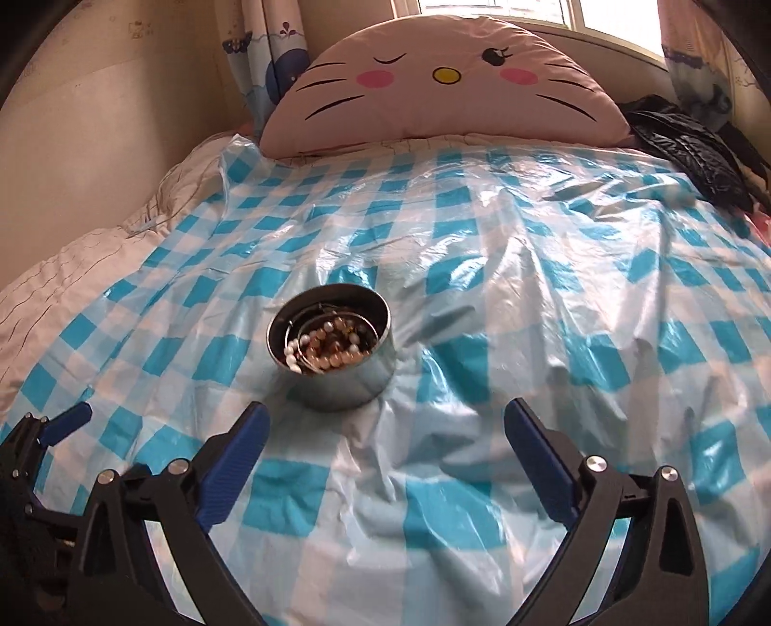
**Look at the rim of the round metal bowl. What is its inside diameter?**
About 9.3 cm.

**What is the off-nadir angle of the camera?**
About 46 deg.

